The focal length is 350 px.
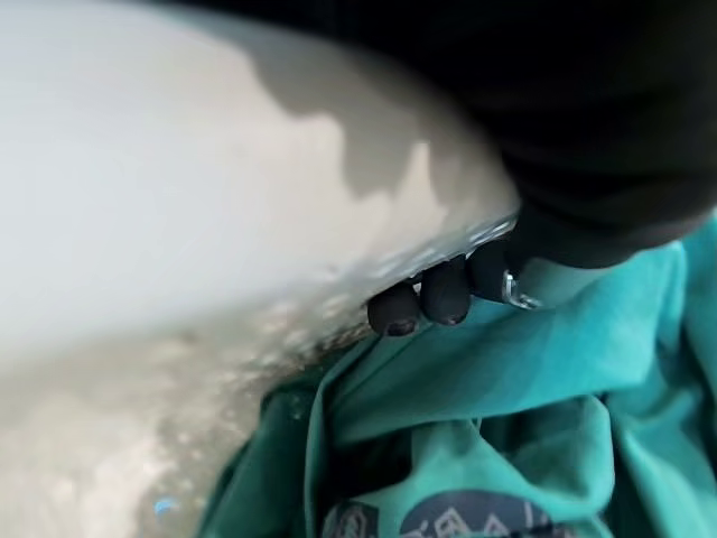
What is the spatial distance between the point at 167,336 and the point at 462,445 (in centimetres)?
8.5

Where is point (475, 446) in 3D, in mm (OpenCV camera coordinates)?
(32, 46, 102)

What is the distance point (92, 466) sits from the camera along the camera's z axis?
0.119m

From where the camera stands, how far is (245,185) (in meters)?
0.047

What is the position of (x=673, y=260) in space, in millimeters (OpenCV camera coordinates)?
(105, -10, 120)

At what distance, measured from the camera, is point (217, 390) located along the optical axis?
13.0 cm

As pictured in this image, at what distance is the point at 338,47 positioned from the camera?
4.9 centimetres

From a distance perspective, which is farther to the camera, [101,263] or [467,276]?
[467,276]

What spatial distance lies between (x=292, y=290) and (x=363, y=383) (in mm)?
76

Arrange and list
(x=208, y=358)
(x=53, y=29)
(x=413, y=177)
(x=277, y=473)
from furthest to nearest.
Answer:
(x=277, y=473) > (x=208, y=358) > (x=413, y=177) > (x=53, y=29)

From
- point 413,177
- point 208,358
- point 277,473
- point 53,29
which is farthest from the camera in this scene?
point 277,473

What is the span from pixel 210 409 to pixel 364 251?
4.30 inches

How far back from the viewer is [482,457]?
100 millimetres

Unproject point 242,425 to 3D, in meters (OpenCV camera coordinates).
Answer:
(-0.053, 0.058, 0.151)

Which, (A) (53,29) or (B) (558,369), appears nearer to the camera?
(A) (53,29)

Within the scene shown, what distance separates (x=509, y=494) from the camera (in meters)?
0.094

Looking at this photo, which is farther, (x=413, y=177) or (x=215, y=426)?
(x=215, y=426)

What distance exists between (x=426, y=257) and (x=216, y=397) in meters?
0.101

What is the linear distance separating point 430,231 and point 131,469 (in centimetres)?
14.0

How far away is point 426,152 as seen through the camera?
0.062 m

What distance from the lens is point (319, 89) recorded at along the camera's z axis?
4.9 cm

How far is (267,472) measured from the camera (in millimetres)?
135

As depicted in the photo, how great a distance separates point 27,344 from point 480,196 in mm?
76
